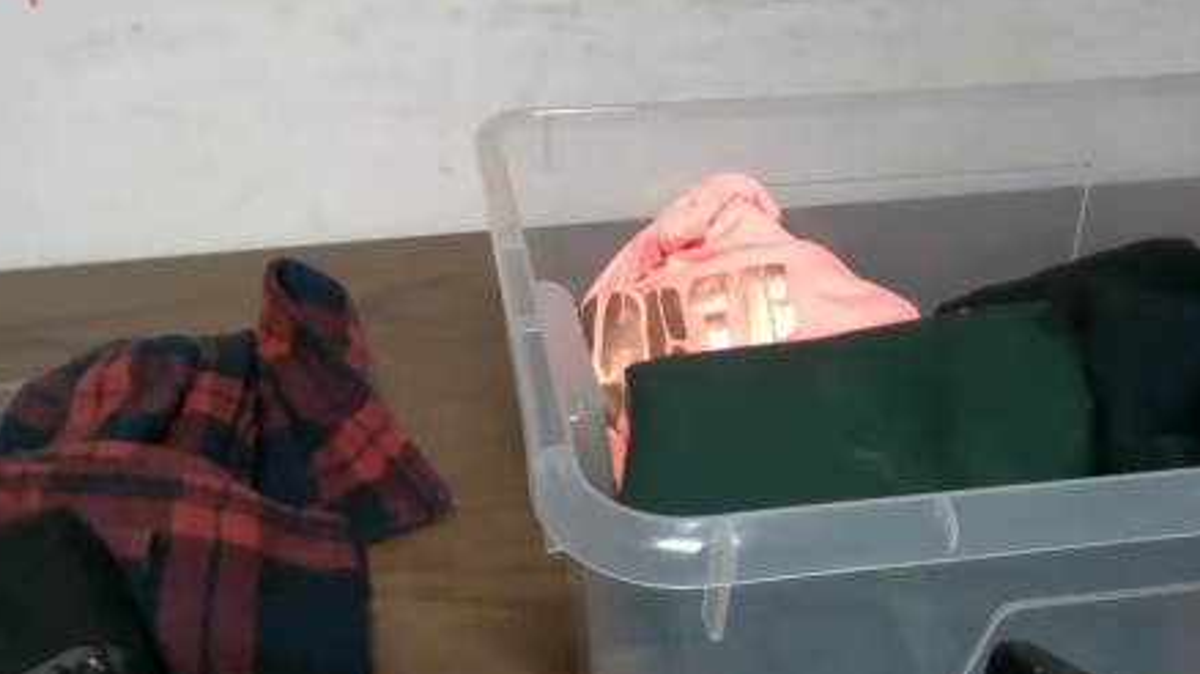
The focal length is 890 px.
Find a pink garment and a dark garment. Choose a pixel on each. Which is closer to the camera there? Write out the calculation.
Pink garment: at (710, 283), depth ~ 36.9 cm
Dark garment: at (938, 404), depth ~ 27.9 cm
Compare the depths: 27.9 < 36.9
Closer: dark garment
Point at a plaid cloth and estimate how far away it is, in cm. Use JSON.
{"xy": [316, 472], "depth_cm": 37.4}
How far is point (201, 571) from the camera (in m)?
0.284
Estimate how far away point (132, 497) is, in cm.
29.5
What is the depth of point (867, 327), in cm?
32.1
